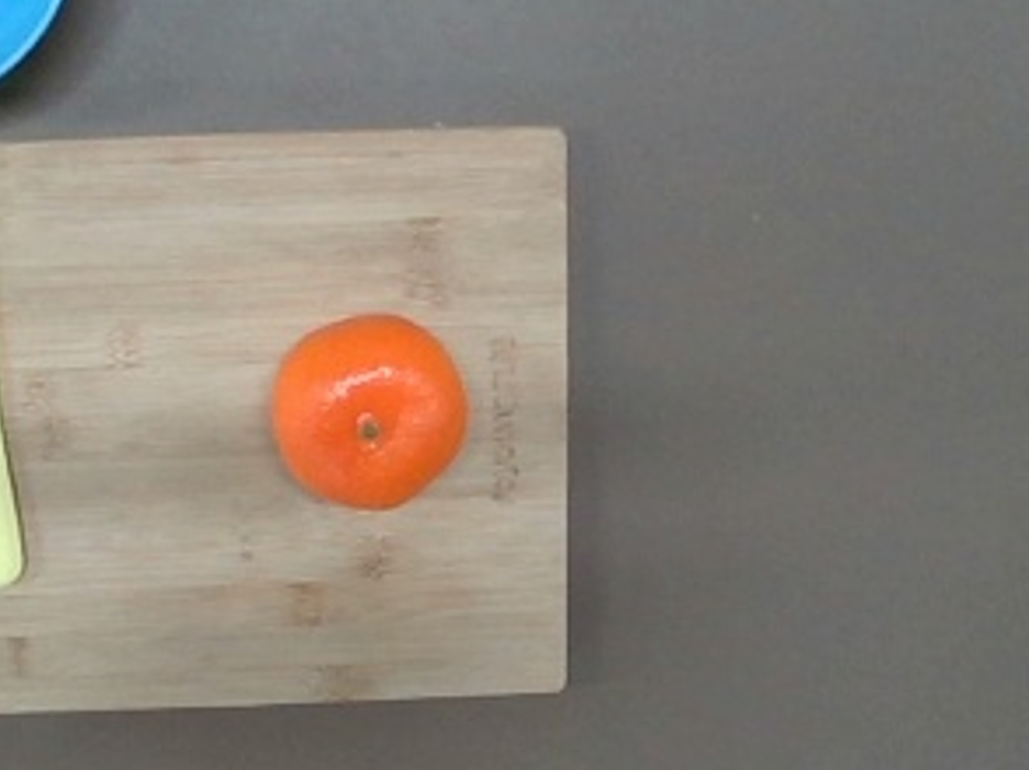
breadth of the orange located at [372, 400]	72mm
